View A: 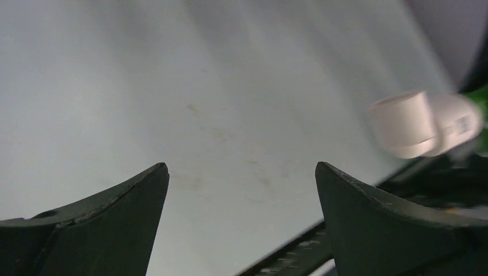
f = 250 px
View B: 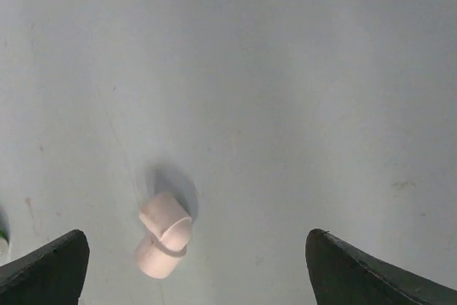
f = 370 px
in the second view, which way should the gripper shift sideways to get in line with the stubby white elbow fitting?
Left
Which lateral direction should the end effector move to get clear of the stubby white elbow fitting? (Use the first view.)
Left
